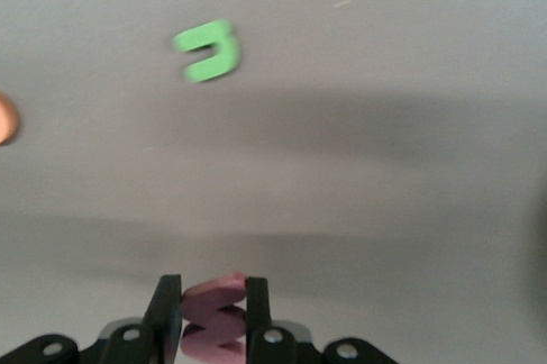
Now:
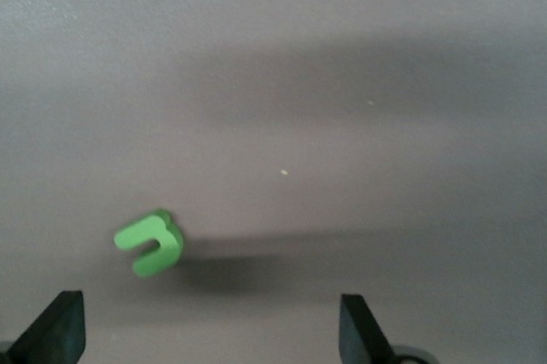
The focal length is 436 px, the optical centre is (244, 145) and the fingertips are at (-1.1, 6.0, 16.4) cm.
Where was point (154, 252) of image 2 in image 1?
[209, 58]
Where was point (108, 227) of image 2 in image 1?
[167, 33]
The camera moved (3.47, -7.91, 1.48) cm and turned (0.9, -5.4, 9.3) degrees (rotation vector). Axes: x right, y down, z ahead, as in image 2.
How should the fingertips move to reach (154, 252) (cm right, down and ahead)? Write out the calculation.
Match in image 1: (209, 58)
Lens distortion: small
Corrected for the turn = (209, 58) rotated by (-0.9, 5.4, -9.3) degrees = (237, 69)
Disparity in y = 69 − 252 = -183 px
Pixels from centre = 69 − 145 = -76 px
Depth = (focal length × move down − pixels from centre × move ahead) / disparity = (436 × (-7.91) − (-76) × 1.48) / (-183) = (-3448.76 − (-112.48)) / (-183) = -3336.28 / (-183) = 18.2 cm
Right of the camera = (x − centre x) × depth / focal length = (154 − 244) × 18.2 / 436 = -3.8 cm
Down from the camera = (y − centre y) × depth / focal length = (252 − 145) × 18.2 / 436 = 4.5 cm
Offset = (right, down, depth) − fingertips = (-3.8, 4.5, 18.2) − (-1.1, 6.0, 16.4) = (-2.7, -1.5, 1.8) cm
Between the fingers? no
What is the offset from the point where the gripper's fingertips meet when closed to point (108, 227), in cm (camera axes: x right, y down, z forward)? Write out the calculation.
Match in image 1: (167, 33)
Lens distortion: small
Corrected for the turn = (167, 33) rotated by (-0.9, 5.4, -9.3) degrees = (193, 52)
Disparity in y = 52 − 227 = -175 px
Pixels from centre = 52 − 145 = -93 px
Depth = (focal length × move down − pixels from centre × move ahead) / disparity = (436 × (-7.91) − (-93) × 1.48) / (-175) = (-3448.76 − (-137.64)) / (-175) = -3311.12 / (-175) = 18.9 cm
Right of the camera = (x − centre x) × depth / focal length = (108 − 244) × 18.9 / 436 = -5.9 cm
Down from the camera = (y − centre y) × depth / focal length = (227 − 145) × 18.9 / 436 = 3.6 cm
Offset = (right, down, depth) − fingertips = (-5.9, 3.6, 18.9) − (-1.1, 6.0, 16.4) = (-4.8, -2.4, 2.5) cm
Between the fingers? no
